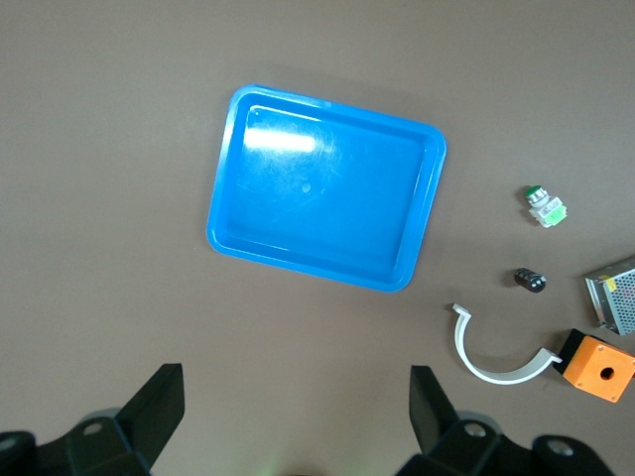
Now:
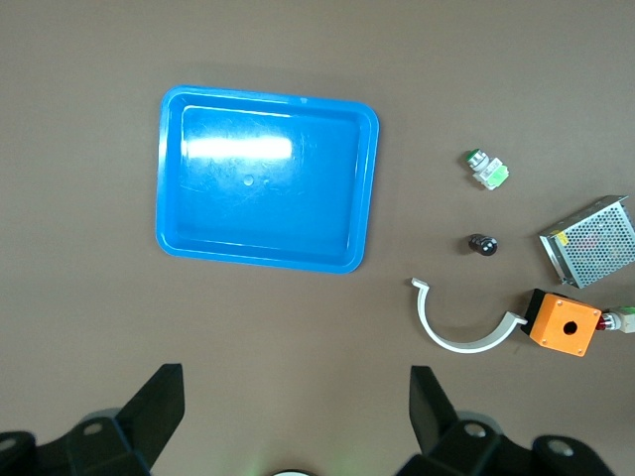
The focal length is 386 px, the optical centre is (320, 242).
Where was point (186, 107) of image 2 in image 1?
[253, 106]
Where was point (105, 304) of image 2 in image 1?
[143, 292]
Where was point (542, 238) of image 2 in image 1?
[588, 281]
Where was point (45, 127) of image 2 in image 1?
[107, 108]
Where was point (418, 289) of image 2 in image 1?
[458, 315]
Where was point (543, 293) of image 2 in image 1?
[581, 334]
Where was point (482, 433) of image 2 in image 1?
on the gripper
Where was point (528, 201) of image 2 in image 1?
[579, 243]
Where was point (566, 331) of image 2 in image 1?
[602, 376]
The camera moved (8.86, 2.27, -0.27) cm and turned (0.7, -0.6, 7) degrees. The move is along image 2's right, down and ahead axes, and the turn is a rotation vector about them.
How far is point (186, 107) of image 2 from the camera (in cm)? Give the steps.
Same point in image 1: (253, 106)
Lens distortion: small
Corrected for the turn = (253, 106) rotated by (-0.7, 0.6, -7) degrees = (242, 120)
Parallax in x = 242 - 186 = 56 px
Pixels from centre = 242 - 320 = -78 px
Depth = (focal length * move right - pixels from centre * move ahead) / parallax = (386 * 8.86 - (-78) * (-0.27)) / 56 = (3419.96 - 21.06) / 56 = 3398.9 / 56 = 60.7 cm
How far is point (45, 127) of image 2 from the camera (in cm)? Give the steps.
Same point in image 1: (107, 108)
Lens distortion: small
Corrected for the turn = (107, 108) rotated by (-0.7, 0.6, -7) degrees = (99, 140)
Parallax in x = 99 - 45 = 54 px
Pixels from centre = 99 - 320 = -221 px
Depth = (focal length * move right - pixels from centre * move ahead) / parallax = (386 * 8.86 - (-221) * (-0.27)) / 54 = (3419.96 - 59.67) / 54 = 3360.29 / 54 = 62.2 cm
